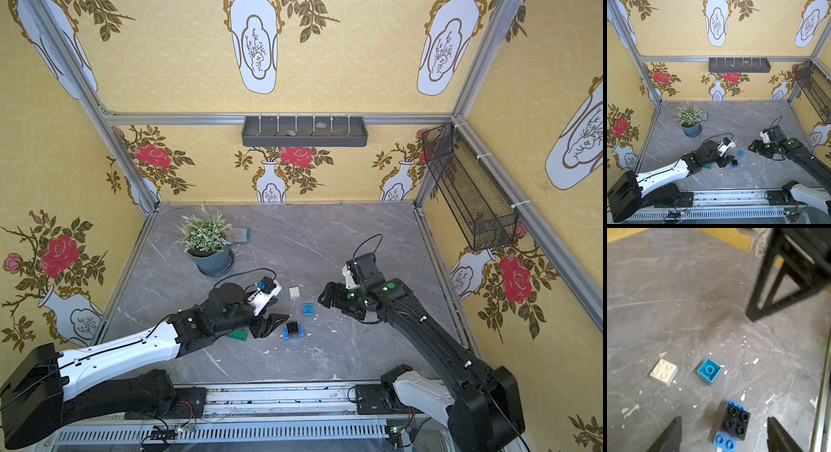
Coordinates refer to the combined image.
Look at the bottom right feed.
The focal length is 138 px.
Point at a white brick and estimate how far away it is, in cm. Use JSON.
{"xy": [663, 372], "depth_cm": 23.3}
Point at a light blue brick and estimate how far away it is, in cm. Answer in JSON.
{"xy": [709, 371], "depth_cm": 25.3}
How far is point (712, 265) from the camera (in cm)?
45.6
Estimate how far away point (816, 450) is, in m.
0.223
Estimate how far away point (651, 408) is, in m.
0.220
